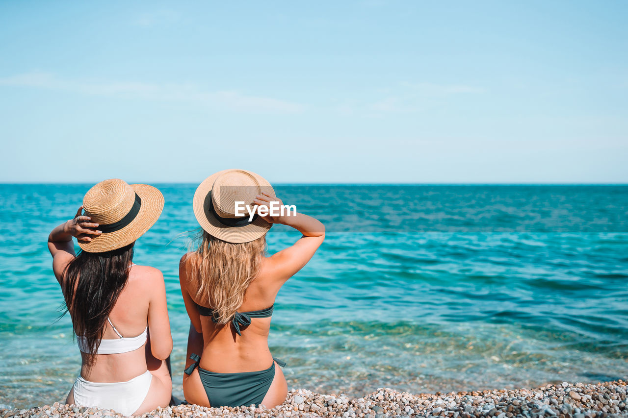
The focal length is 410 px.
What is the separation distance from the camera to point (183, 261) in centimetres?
265

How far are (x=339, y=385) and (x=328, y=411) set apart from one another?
1379mm

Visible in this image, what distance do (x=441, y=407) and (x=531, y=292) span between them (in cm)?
584

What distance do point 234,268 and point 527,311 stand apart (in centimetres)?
558

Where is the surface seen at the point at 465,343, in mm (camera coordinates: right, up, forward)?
(1900, -1682, 5176)

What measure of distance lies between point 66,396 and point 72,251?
2.38m

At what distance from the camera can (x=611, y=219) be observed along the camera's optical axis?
82.2ft

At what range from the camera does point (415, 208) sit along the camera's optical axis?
1271 inches

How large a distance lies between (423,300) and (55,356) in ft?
17.9

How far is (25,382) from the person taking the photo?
165 inches

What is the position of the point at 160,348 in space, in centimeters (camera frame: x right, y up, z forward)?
(-96, -87, 259)

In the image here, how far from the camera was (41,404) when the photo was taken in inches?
152

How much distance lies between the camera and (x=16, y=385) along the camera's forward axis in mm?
4125

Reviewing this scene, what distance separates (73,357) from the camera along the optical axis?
483 centimetres

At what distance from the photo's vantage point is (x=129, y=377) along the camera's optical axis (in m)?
2.54

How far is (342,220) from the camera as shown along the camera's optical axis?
21344 millimetres

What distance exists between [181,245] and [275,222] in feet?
36.3

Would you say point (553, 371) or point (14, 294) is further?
point (14, 294)

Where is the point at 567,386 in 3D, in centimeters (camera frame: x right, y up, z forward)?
(208, -146, 339)

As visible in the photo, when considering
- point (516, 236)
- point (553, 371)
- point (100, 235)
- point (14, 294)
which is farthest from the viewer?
point (516, 236)

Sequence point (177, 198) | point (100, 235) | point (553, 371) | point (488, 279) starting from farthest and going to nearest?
point (177, 198)
point (488, 279)
point (553, 371)
point (100, 235)

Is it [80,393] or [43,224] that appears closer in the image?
[80,393]

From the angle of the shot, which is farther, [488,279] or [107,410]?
[488,279]
